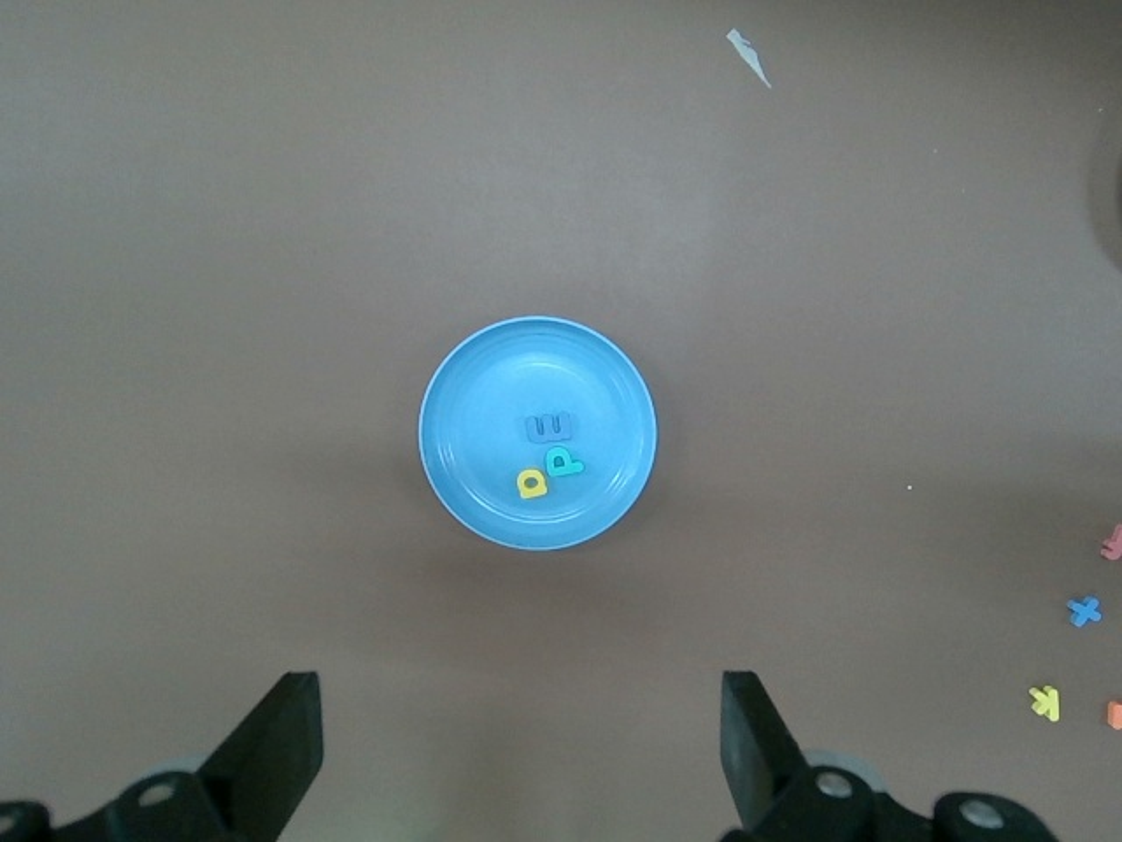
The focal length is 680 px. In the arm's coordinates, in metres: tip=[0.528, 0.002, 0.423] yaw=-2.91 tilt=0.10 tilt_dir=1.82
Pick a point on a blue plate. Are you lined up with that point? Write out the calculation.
Blue plate: at (539, 428)
Spot straight below the gripper: (553, 408)
Offset right in the picture: about -0.013 m
Offset up in the picture: about -0.017 m
Picture right, in the arm's axes = (cos(yaw), sin(yaw)) = (cos(-2.91), sin(-2.91)) = (-0.973, -0.230)
Picture up, in the arm's axes = (-sin(yaw), cos(yaw)) = (0.230, -0.973)
Move = offset right * picture right + offset up * picture up = -0.013 * (-0.973, -0.230) + (-0.017) * (0.230, -0.973) = (0.009, 0.020) m
Target = tip + move = (0.528, 0.002) + (0.009, 0.020) = (0.537, 0.022) m
Distance to move = sqrt(0.009^2 + 0.020^2) = 0.022 m
Lined up (within 0.02 m)? 0.022 >= 0.02, so no
